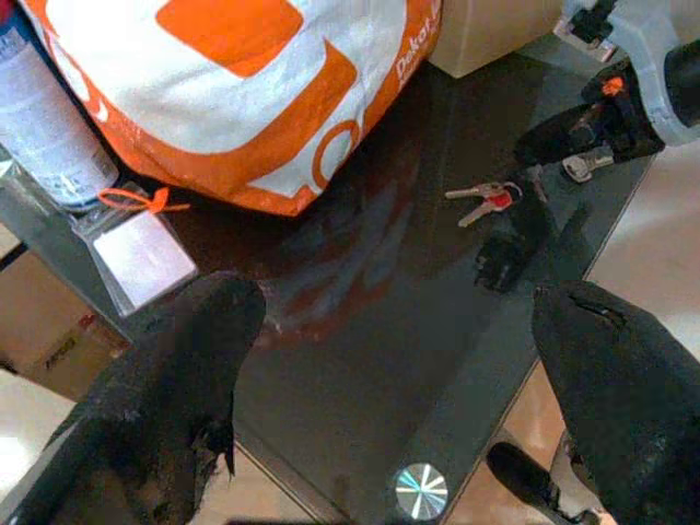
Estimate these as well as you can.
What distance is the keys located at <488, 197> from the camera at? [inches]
~13.9 in

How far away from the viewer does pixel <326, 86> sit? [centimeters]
~29.2 cm

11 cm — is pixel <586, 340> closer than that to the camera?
yes

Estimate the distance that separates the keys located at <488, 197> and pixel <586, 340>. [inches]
~11.3 in

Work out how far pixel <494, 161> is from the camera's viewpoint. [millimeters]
~380 mm

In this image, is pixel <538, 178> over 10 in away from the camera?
yes

